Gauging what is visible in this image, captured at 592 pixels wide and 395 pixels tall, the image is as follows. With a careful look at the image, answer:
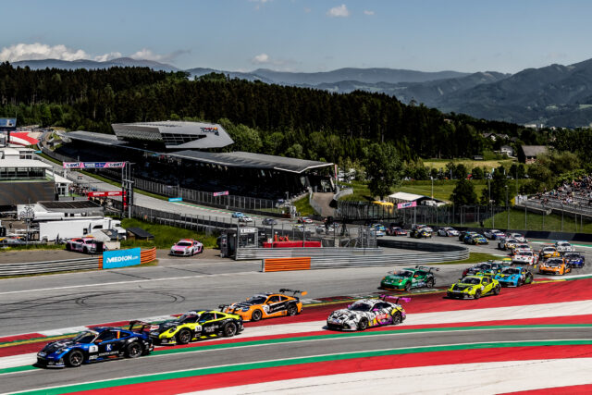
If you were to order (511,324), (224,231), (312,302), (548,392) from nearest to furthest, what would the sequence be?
1. (548,392)
2. (511,324)
3. (312,302)
4. (224,231)

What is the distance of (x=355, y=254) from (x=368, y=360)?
29174 millimetres

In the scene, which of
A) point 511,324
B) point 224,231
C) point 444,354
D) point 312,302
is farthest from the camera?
point 224,231

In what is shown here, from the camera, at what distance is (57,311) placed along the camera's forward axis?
31219 mm

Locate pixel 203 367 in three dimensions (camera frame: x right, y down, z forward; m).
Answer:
(-3.13, 5.78, 21.50)

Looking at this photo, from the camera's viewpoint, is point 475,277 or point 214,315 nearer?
point 214,315

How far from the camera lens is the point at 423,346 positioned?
2473 centimetres

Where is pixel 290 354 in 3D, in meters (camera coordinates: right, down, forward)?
(-0.19, 5.77, 23.23)

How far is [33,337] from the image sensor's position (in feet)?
86.3

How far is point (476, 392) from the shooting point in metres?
19.7

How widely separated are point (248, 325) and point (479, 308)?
12.2 metres

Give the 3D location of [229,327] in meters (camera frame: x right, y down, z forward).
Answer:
(-2.73, 5.35, 26.12)

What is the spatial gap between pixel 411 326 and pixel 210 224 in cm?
4178

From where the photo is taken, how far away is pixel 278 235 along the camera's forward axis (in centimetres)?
5819

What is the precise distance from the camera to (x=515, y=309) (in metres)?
32.3

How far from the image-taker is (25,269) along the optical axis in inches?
1656

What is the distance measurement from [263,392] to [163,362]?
15.4 ft

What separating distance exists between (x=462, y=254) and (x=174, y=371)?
38.4m

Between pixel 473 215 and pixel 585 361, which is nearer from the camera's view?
pixel 585 361

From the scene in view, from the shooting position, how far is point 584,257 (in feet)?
169

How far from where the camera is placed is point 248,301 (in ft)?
97.7

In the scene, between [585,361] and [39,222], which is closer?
[585,361]

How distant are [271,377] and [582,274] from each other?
32832 millimetres
